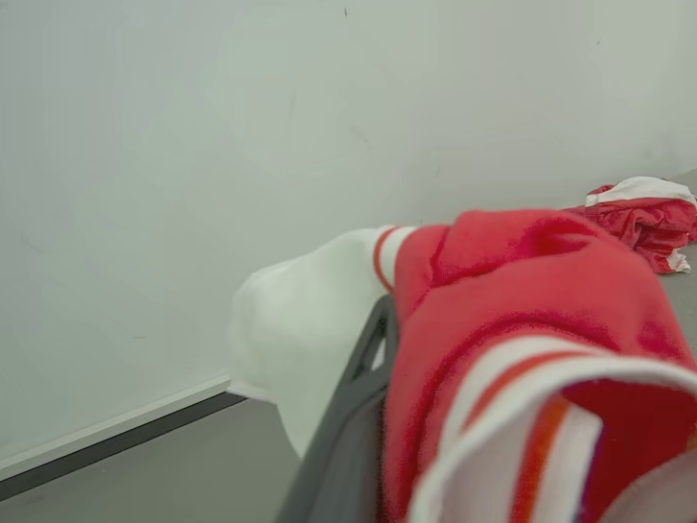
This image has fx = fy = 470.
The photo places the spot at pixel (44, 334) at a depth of 632mm.
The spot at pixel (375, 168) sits 764mm from the camera.
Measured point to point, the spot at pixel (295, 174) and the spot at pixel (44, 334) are 383mm apart.
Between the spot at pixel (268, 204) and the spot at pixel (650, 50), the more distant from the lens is the spot at pixel (650, 50).
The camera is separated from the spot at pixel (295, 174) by 699mm.
